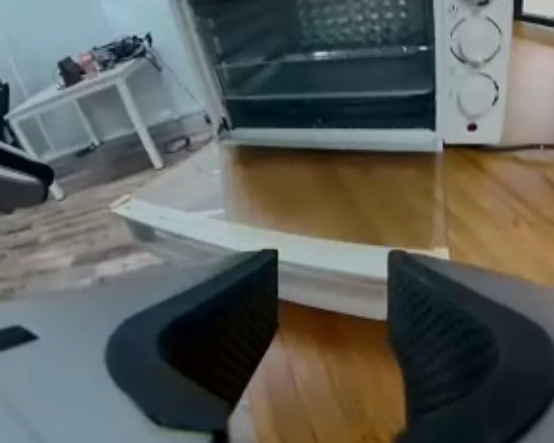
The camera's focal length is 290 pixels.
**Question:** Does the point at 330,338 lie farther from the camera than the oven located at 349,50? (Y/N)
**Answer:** N

